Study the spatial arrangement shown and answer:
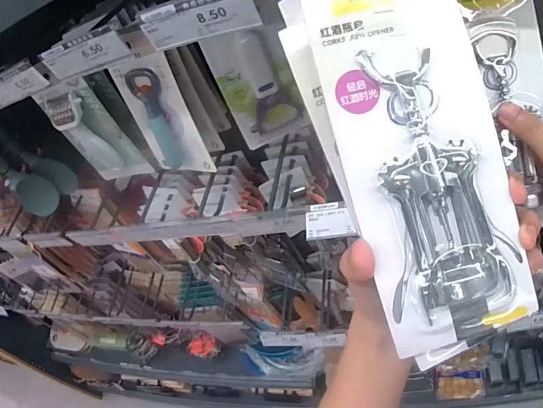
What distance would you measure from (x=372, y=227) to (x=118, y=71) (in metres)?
0.363

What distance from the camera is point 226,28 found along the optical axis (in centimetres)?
31.5

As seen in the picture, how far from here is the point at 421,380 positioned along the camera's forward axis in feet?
4.106

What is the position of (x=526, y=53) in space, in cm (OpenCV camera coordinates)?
(19.9, -12.4, 28.1)

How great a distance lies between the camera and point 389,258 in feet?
0.730

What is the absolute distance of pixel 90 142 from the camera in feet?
1.785

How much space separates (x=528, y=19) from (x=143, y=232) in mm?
523

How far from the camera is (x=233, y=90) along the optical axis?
1.501ft

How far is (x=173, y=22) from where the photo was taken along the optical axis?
1.023ft

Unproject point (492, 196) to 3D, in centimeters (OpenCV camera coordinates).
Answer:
(12.0, -0.4, 21.0)

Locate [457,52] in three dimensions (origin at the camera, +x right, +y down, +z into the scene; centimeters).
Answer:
(10.1, -8.6, 21.0)

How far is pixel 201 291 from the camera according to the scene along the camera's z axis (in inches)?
38.29

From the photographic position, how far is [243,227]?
0.523 meters

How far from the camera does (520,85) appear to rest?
28.7 centimetres
